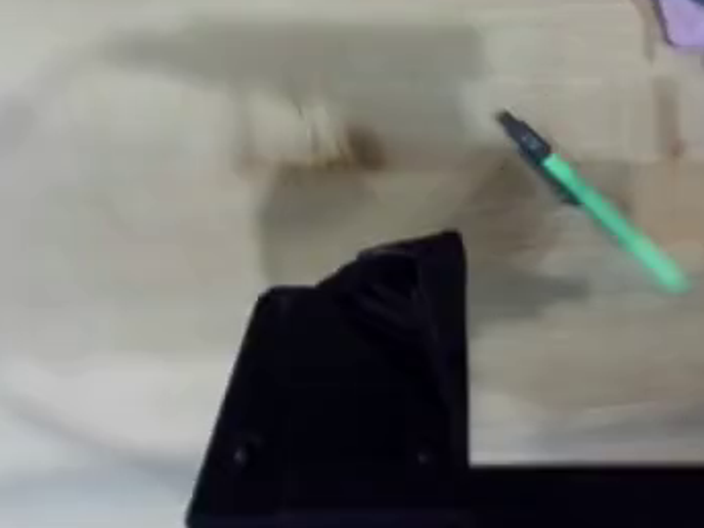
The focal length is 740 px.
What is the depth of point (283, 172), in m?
0.37
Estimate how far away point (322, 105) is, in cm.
36.7
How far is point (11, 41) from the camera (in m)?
0.33
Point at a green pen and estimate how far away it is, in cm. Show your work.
Position in the image: (594, 209)
Edges: (496, 115), (681, 289)
Apparent span = sqrt((681 - 496)**2 + (289 - 115)**2) = 254 px
Real span ~ 14.3 cm
Distance from the camera = focal length * real span / apparent span = 740 * 14.3 / 254 = 41.7 cm
